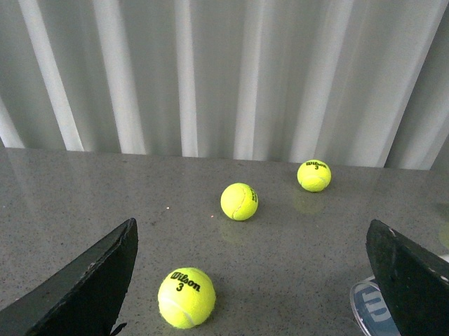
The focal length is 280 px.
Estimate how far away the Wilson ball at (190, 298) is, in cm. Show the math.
Actual size ~ 6.8 cm
Edges: (157, 298), (215, 298)
Size in the image = 215 - 157 = 58 px
Depth = focal length * actual size / size in the image = 280 * 6.8 / 58 = 32.8 cm
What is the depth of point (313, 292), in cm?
39.3
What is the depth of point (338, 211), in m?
0.558
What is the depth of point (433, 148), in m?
0.687
